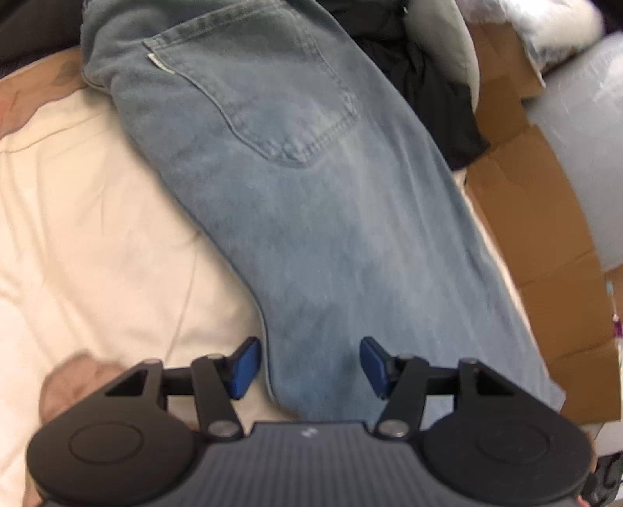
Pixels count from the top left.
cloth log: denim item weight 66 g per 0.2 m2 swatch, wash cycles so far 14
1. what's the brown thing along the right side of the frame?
a cardboard box
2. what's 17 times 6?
17 times 6 is 102.
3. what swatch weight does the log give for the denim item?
The log gives 66 g per 0.2 m2 swatch.
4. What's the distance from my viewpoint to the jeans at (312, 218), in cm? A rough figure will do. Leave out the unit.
18
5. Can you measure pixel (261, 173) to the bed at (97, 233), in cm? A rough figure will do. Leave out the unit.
10
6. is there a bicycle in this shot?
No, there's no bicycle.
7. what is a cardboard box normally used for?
packing, storing or shipping things
